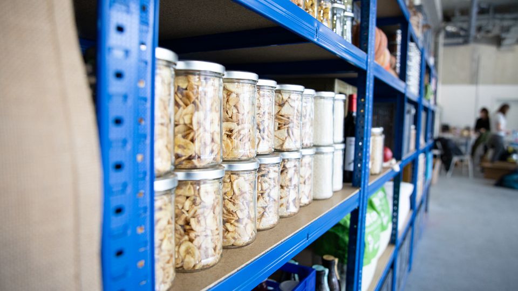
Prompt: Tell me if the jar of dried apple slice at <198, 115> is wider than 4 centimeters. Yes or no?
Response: yes

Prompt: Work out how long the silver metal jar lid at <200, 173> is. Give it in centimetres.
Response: 7.3 centimeters

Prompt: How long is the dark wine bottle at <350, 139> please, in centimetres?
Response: 27.8 centimeters

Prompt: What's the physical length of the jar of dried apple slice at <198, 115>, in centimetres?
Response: 16.4 centimeters

